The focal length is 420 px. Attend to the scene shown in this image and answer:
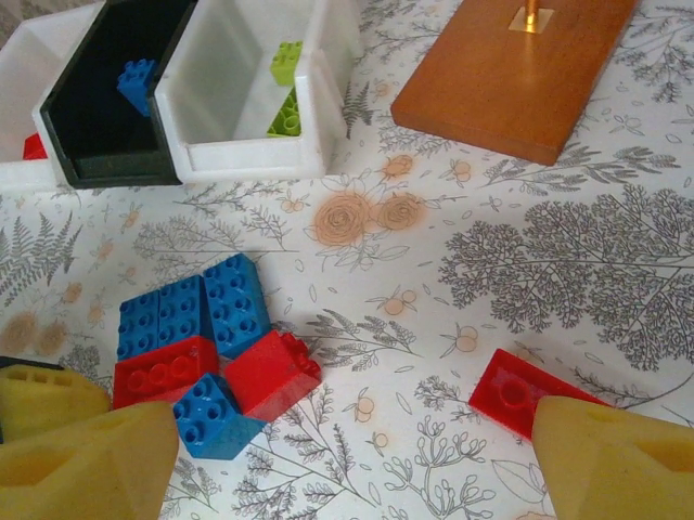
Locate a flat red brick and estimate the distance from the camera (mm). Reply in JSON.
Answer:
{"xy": [526, 395], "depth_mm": 195}

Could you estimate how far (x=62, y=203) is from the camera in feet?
1.35

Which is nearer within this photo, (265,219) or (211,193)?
(265,219)

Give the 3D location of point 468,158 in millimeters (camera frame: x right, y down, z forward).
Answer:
(81, -69, 290)

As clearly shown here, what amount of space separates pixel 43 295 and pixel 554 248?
402 millimetres

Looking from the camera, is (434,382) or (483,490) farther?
(434,382)

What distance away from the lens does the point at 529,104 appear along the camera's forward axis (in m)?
0.27

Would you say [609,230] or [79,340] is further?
[79,340]

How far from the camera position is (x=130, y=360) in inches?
10.74

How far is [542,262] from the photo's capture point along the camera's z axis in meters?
0.24

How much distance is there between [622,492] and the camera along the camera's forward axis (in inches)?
2.56

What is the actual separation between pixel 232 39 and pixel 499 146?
0.25m

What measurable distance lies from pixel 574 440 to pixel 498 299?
0.556 ft

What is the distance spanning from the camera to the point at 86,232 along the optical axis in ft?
1.25

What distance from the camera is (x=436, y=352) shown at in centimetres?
23.9

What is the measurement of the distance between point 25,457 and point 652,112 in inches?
13.23

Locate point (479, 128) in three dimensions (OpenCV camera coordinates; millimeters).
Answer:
(85, -86, 278)

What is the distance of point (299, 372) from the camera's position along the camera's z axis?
227 mm
